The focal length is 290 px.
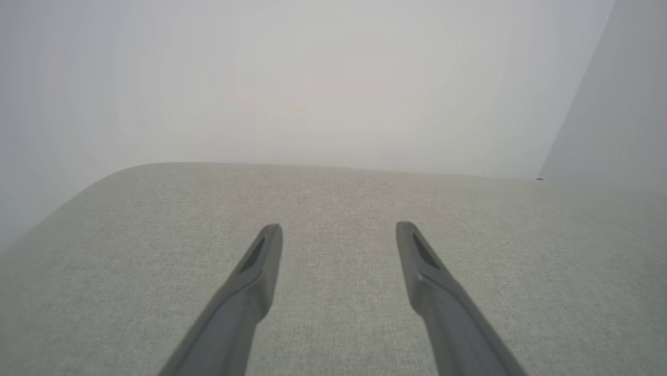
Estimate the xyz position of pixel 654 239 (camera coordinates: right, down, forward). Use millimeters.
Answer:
(417, 65, 332)

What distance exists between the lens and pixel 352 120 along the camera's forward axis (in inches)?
25.87

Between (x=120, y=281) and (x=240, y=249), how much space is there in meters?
0.104

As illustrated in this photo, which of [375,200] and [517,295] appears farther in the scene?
[375,200]

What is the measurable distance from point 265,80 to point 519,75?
547 millimetres

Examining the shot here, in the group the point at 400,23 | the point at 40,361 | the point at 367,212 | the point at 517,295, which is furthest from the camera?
the point at 400,23

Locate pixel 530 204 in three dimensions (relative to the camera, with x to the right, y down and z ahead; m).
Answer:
(0.278, 0.023, 0.387)

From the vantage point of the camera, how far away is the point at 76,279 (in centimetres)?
25.2

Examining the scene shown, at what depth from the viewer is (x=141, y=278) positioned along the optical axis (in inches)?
9.95

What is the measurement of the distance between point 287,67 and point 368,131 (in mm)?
219

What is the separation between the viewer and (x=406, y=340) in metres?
0.209

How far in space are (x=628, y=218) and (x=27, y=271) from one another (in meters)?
0.721

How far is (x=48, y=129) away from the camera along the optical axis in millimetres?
651

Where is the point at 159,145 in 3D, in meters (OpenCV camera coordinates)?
(-0.401, -0.097, 0.675)

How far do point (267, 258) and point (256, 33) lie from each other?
1.944ft

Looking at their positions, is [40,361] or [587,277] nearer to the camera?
[40,361]

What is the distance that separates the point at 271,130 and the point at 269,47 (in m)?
0.169

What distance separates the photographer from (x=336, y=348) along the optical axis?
0.666ft

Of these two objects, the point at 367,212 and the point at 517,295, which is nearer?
the point at 517,295

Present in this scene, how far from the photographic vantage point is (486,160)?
2.331 ft

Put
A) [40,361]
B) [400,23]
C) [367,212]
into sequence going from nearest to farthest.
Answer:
[40,361] < [367,212] < [400,23]

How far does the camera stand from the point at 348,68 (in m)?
0.605

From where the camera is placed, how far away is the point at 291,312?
0.741ft
